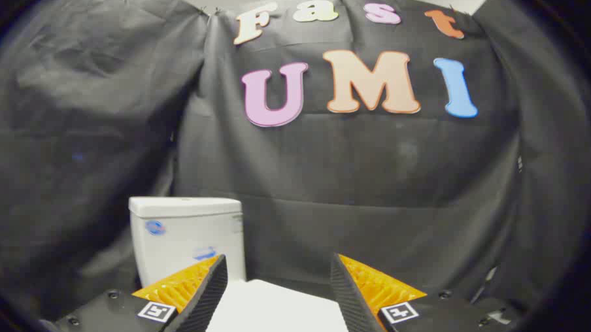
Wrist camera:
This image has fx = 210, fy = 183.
**Question:** what depth is the spot at pixel <315, 188> at
Use cm. Tell me briefly.
**Answer:** Depth: 75.7 centimeters.

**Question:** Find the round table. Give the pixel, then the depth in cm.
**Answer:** I can't answer that: there isn't a round table in the photo.

